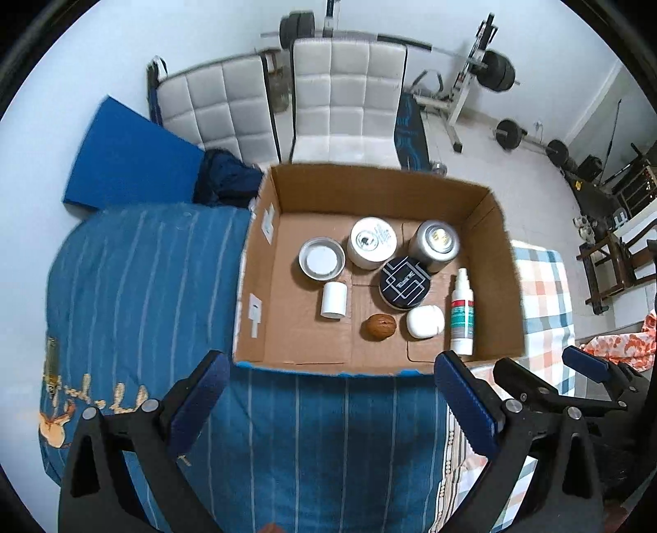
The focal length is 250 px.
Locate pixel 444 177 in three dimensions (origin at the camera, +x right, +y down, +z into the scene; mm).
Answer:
(157, -139, 303)

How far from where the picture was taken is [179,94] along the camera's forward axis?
518 millimetres

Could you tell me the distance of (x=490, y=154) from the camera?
59.18 inches

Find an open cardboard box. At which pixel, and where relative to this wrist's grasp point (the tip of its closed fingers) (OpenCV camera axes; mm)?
(507, 287), offset (234, -23, 141)

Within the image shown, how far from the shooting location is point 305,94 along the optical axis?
703 mm

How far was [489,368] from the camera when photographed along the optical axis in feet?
1.053

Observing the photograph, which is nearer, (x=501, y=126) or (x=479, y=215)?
(x=479, y=215)

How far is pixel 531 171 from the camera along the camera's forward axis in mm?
1508

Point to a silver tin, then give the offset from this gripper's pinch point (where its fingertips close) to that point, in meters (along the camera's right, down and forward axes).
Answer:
(437, 245), offset (0.149, -0.080, 0.192)

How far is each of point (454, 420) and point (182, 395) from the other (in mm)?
366

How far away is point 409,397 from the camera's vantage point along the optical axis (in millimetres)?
309

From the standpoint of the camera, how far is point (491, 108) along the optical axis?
1476 millimetres

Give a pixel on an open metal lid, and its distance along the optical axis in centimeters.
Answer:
(321,259), 34.2 centimeters

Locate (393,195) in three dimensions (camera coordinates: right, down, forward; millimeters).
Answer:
(93, -122, 347)

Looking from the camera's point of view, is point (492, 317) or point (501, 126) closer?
point (492, 317)

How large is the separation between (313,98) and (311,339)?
0.821 meters

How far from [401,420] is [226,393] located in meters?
0.244

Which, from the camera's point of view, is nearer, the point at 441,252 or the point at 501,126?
the point at 441,252

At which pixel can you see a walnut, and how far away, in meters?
(381, 327), 0.314 meters

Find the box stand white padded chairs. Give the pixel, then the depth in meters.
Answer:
[345, 107], 0.762 meters

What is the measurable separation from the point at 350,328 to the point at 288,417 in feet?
0.489

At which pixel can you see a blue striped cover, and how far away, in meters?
(136, 295), 0.328 meters

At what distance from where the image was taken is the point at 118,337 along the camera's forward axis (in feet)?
0.996
